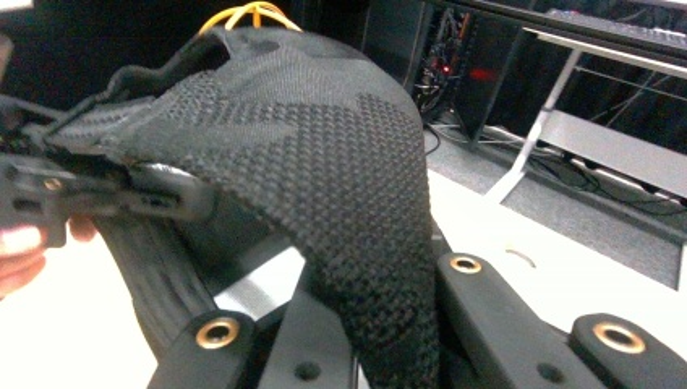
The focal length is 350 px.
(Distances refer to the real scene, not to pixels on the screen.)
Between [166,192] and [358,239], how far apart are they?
144 mm

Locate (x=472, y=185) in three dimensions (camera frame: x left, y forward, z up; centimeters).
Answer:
(-62.1, 168.9, 4.1)

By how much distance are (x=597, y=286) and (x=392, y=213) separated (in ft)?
1.638

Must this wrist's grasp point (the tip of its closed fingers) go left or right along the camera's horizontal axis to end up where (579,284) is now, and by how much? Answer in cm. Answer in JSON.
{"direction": "right", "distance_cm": 29.0}

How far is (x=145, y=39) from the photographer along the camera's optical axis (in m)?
1.086

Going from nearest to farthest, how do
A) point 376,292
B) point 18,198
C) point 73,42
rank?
1. point 376,292
2. point 18,198
3. point 73,42

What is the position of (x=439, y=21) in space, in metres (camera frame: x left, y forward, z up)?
(-0.522, 1.885, 0.926)

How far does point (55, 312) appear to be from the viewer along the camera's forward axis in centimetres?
32.8

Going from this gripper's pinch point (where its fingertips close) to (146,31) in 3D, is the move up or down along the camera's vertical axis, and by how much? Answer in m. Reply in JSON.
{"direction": "up", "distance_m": 0.508}

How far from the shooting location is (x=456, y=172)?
1.764 metres

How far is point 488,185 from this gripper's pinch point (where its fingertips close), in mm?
1742

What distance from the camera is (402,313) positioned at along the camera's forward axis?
64mm

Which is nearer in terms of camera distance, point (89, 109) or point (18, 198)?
point (18, 198)

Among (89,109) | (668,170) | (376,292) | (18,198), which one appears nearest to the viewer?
(376,292)

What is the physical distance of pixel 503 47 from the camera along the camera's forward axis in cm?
154.0

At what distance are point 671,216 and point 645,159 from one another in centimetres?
53.7

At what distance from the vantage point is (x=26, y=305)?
329 mm

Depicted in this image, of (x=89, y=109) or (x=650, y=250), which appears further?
(x=650, y=250)

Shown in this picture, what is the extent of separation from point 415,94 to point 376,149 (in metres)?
1.840

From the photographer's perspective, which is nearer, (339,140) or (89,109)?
(339,140)

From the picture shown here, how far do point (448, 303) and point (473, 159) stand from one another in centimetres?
195.0

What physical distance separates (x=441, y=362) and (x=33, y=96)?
1261 mm

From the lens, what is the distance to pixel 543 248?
0.486 metres

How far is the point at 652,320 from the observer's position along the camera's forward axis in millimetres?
412

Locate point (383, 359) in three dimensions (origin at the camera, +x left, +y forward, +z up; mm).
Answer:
(-7, 62, -29)

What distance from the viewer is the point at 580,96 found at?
1.645 m

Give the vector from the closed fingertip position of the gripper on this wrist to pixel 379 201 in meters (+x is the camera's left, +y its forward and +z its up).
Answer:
(0.002, -0.044, 0.005)
